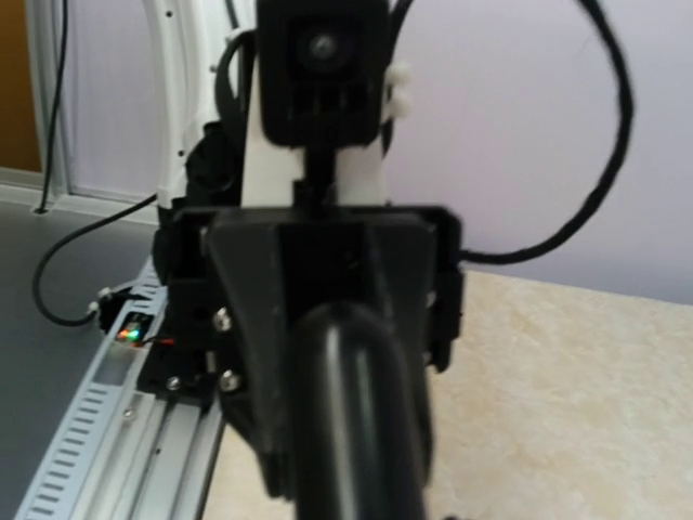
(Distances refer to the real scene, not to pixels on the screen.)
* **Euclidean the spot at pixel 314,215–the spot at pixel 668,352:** 61.6 centimeters
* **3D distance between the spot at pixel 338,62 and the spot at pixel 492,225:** 60.3 centimeters
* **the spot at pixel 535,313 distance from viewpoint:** 63.9 centimeters
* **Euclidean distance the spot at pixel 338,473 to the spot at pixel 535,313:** 60.2 centimeters
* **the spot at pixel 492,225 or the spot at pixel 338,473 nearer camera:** The spot at pixel 338,473
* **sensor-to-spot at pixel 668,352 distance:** 61.5 centimeters
